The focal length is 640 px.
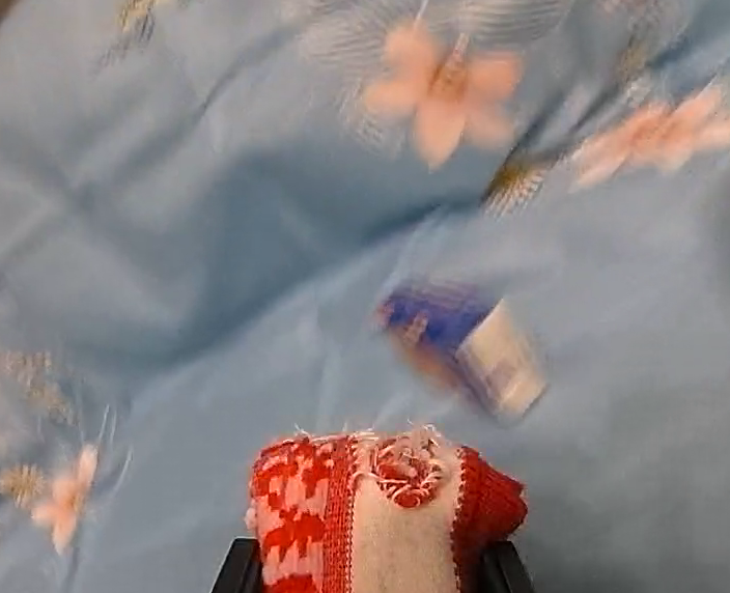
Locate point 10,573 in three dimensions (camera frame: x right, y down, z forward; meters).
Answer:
(-0.351, 0.258, 0.513)

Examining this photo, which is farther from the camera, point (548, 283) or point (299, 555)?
point (548, 283)

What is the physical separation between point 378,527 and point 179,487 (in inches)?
14.48

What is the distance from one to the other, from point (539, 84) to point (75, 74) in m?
0.328

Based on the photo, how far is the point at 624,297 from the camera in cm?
28.2

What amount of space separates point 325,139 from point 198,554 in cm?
26.8

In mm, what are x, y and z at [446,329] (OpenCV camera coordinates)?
(34, 13, 267)

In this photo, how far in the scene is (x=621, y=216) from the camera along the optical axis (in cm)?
31.0

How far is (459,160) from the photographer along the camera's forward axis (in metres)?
0.395

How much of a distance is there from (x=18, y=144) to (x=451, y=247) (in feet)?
1.163

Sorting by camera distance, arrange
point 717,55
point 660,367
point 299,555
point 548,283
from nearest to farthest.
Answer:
point 299,555, point 660,367, point 548,283, point 717,55

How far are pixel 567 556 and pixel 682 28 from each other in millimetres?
340

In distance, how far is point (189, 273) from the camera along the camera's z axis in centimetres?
47.5

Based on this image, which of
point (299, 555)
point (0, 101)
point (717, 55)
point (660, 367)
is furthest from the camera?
point (0, 101)

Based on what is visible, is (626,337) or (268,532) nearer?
(268,532)

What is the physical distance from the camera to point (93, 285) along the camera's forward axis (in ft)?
1.641

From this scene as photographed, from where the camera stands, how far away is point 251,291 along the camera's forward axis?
0.486 meters

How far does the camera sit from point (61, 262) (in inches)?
19.52

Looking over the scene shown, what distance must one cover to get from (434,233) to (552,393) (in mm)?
181

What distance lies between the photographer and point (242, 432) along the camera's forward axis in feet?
1.370

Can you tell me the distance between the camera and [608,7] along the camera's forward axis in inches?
13.15

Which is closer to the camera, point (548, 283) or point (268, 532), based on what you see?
point (268, 532)

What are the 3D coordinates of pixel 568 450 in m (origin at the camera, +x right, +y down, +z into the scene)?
(0.083, 0.061, 0.246)
